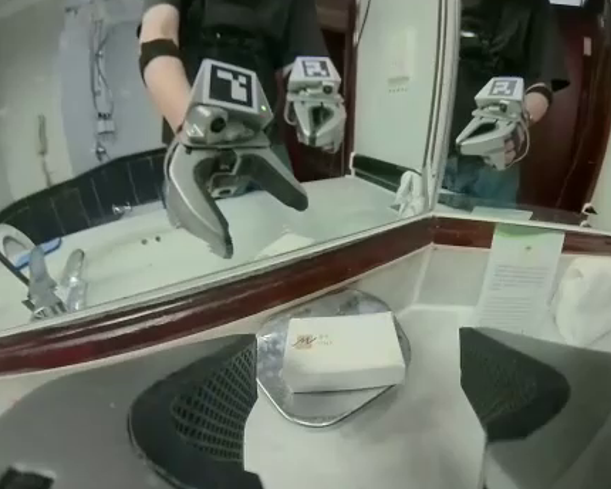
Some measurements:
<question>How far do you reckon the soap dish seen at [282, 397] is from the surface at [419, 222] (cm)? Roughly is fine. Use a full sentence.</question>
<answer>The distance of the soap dish seen at [282, 397] from the surface at [419, 222] is about 19 centimetres.</answer>
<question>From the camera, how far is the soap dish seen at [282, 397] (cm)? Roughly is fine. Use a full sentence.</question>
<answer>The distance from the camera to the soap dish seen at [282, 397] is 12 centimetres.</answer>
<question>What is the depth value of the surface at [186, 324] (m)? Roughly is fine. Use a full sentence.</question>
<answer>The surface at [186, 324] appears at a camera distance of 0.14 metres.</answer>
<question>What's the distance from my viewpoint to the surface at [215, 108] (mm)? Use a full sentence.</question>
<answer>Measured from the camera, the surface at [215, 108] is 195 millimetres away.</answer>
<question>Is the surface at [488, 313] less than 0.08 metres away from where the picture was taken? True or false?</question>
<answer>false</answer>
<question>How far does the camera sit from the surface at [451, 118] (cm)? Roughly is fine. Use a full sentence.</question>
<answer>Relative to the camera, the surface at [451, 118] sits at a depth of 14 centimetres.</answer>
